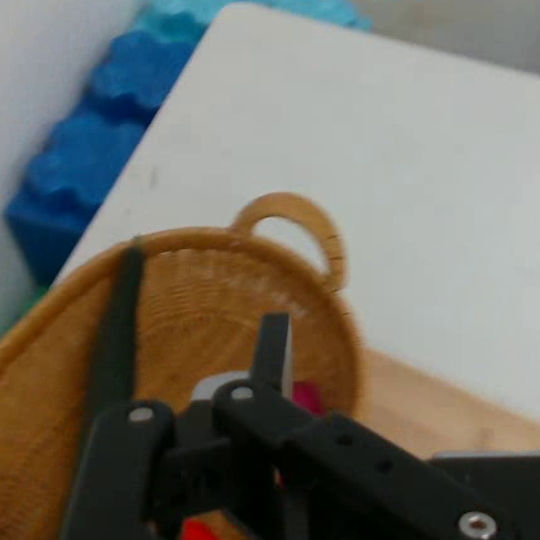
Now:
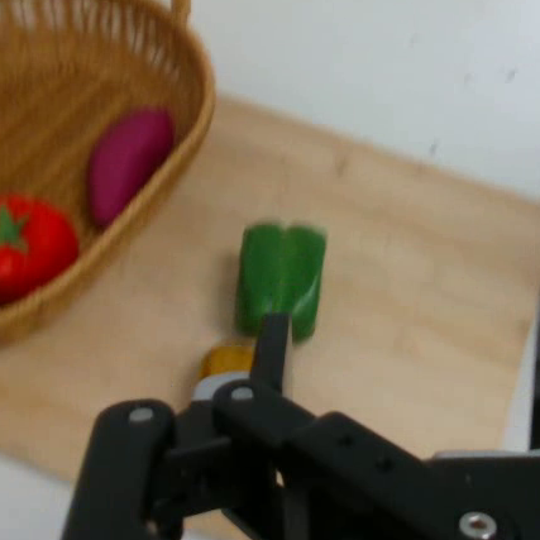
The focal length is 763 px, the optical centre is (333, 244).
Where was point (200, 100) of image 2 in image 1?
[349, 380]
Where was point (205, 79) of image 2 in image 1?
[357, 361]
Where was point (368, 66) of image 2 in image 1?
[509, 313]
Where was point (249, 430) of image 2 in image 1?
on the gripper
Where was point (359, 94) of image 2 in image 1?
[501, 348]
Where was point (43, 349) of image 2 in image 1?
out of view
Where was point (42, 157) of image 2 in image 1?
hidden
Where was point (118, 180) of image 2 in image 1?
hidden
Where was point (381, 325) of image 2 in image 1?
out of view
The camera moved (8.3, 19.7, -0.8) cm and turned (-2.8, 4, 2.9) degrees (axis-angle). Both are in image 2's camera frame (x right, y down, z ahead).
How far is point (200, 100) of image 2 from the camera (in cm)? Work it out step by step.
In image 1: (349, 380)
Lens distortion: small
With the camera's turn undone = (349, 380) rotated by (2.8, -4, -2.9) degrees = (302, 342)
Shift in y = 342 - 100 = 242 px
Pixels from centre = 342 - 244 = 98 px
Depth = (focal length * move down - pixels from centre * move ahead) / shift = (763 * 19.7 - 98 * (-0.8)) / 242 = (15031.1 - (-78.4)) / 242 = 15109.5 / 242 = 62.4 cm
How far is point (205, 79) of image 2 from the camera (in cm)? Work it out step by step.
In image 1: (357, 361)
Lens distortion: small
With the camera's turn undone = (357, 361) rotated by (2.8, -4, -2.9) degrees = (309, 323)
Shift in y = 323 - 79 = 244 px
Pixels from centre = 323 - 244 = 79 px
Depth = (focal length * move down - pixels from centre * move ahead) / shift = (763 * 19.7 - 79 * (-0.8)) / 244 = (15031.1 - (-63.2)) / 244 = 15094.3 / 244 = 61.9 cm
